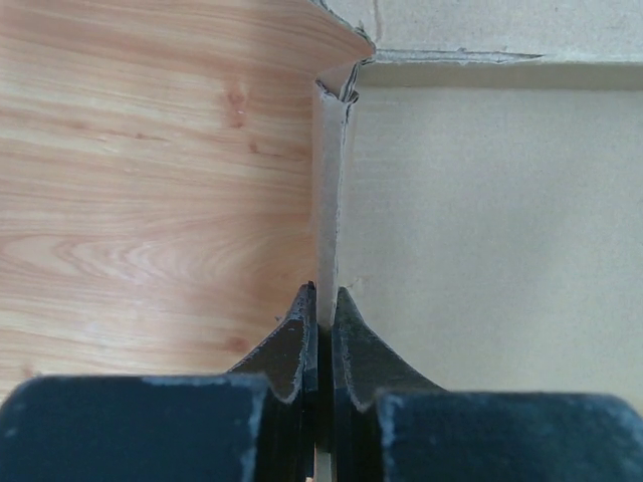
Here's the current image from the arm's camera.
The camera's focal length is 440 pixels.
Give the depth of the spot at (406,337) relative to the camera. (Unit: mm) 174 mm.
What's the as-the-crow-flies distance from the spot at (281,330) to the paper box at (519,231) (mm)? 107 mm.
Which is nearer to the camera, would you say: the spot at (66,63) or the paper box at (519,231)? The paper box at (519,231).
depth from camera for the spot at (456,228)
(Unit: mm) 161 mm.
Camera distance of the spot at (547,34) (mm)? 139 mm.
